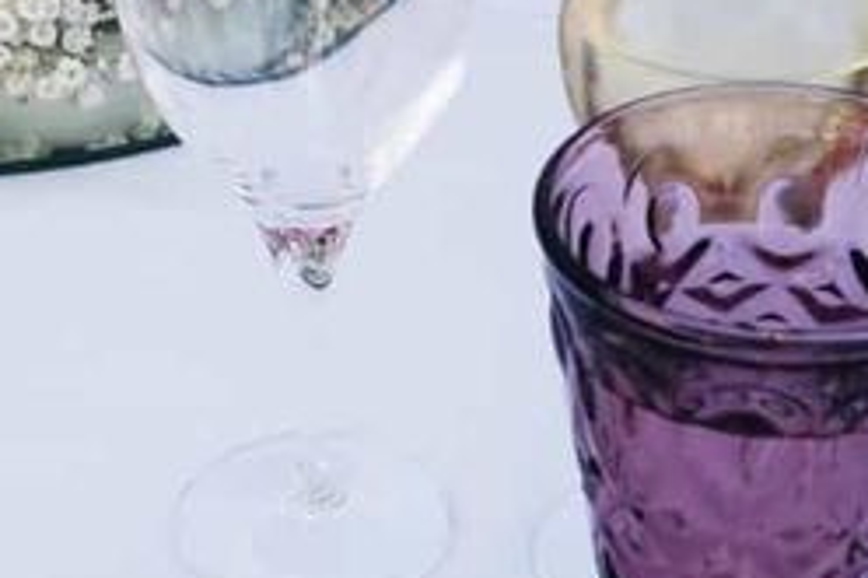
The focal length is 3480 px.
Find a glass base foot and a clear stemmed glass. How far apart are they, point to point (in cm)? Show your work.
Glass base foot: at (313, 523), depth ≈ 85.5 cm
Clear stemmed glass: at (302, 68), depth ≈ 83.5 cm
Difference in the image plane ≈ 11.3 cm
Depth difference = 85.5 - 83.5 = 2.0 cm
Distance = √(difference in the image plane² + depth difference²) = √(11.3² + 2.0²) = 11.5 cm
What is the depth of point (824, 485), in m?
0.719
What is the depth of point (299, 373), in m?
0.906
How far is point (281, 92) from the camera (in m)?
0.835
